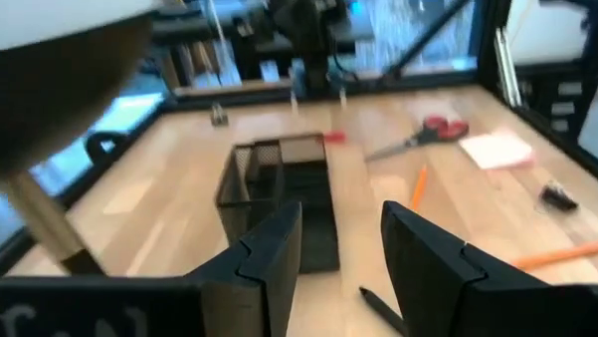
[request] Scanning upward from the bottom edge of the image, which of the black pen located at x=375, y=302 or the orange pencil located at x=596, y=247 do you hit last?
Options: the black pen | the orange pencil
[reply] the orange pencil
[request] Shifting the black pen located at x=375, y=302 which way, left or right in the camera view, would widen the horizontal gap between it and the orange pencil located at x=596, y=247?
Options: left | right
[reply] left
[request] Where should a robot be, right or left of the orange pencil located at x=596, y=247, to push it away from the side edge of the picture it's nearest?
Options: left | right
[reply] right
